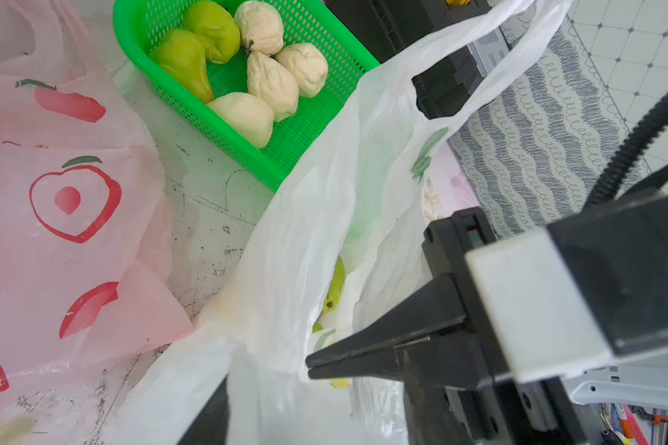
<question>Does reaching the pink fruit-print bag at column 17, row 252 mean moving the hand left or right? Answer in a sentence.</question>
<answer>To center on the pink fruit-print bag at column 17, row 252, the arm must translate left.</answer>
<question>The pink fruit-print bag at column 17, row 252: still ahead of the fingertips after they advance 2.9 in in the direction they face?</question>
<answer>Yes.</answer>
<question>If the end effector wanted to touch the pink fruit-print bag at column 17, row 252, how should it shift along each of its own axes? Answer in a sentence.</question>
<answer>In the end effector's own frame, reaching the pink fruit-print bag at column 17, row 252 takes a move of 8.9 in left, 2.1 in down and 5.5 in forward.</answer>
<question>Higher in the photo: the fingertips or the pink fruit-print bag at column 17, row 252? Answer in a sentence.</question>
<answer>In the photo, the pink fruit-print bag at column 17, row 252 appears higher than the fingertips.</answer>
